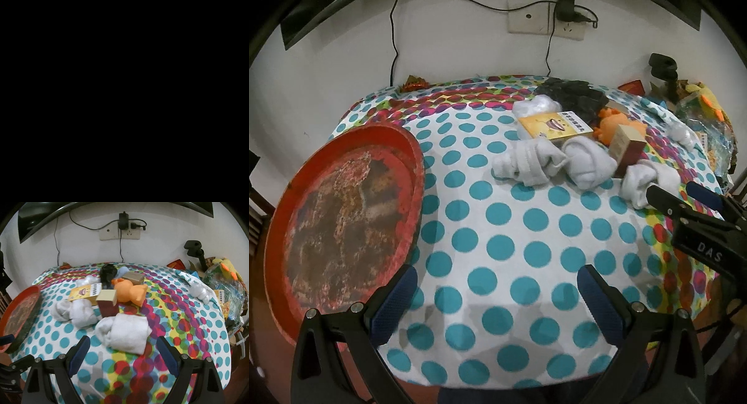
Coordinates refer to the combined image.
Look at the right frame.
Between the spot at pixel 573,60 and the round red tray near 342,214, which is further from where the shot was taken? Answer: the spot at pixel 573,60
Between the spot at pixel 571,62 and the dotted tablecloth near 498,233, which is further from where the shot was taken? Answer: the spot at pixel 571,62
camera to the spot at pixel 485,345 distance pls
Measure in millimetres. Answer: 124 millimetres
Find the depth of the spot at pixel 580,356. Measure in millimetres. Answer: 113 millimetres
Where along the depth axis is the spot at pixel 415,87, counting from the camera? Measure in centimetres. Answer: 35.5 centimetres
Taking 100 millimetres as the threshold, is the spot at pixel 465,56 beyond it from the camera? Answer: yes
